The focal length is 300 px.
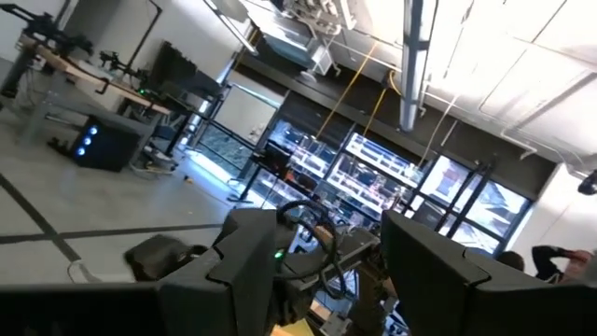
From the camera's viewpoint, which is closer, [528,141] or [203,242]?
[203,242]

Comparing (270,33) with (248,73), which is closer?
(270,33)

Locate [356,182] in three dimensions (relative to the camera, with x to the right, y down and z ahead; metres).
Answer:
(0.851, 0.176, 4.667)

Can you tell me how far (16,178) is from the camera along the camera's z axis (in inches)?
87.16

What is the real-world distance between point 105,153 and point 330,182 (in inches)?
118.31

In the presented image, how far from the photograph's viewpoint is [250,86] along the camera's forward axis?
18.015ft

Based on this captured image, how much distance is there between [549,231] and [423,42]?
338.5 centimetres

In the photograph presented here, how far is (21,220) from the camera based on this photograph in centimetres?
184.9

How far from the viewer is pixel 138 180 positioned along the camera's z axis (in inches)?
137.45

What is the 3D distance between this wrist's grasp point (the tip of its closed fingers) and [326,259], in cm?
31.6

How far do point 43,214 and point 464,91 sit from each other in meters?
4.522

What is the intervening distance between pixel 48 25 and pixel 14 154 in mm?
1360

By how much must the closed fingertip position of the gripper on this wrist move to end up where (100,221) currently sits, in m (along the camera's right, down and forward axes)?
(-1.558, 0.370, 2.194)

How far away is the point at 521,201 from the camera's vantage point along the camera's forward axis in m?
4.224

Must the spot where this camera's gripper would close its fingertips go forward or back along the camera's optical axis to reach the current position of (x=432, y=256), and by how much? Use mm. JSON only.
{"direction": "back", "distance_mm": 38}

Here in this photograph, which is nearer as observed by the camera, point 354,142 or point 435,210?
point 435,210

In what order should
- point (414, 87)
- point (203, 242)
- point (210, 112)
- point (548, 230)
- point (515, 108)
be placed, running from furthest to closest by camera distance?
1. point (210, 112)
2. point (548, 230)
3. point (515, 108)
4. point (414, 87)
5. point (203, 242)

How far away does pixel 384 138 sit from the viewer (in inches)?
185.69

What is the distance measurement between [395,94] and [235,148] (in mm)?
2841

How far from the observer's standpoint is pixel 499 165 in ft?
14.177

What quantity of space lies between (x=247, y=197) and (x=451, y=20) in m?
3.715

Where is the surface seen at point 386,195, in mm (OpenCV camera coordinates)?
(1276, 367, 4533)

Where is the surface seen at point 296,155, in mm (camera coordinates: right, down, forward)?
(-88, -257, 4978)

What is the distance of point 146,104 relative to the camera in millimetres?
3374

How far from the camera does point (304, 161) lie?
492.2 cm

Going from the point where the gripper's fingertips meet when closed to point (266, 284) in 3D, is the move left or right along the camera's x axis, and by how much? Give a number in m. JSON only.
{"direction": "left", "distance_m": 0.020}

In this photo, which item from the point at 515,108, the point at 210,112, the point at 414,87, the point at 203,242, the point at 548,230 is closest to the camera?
the point at 203,242
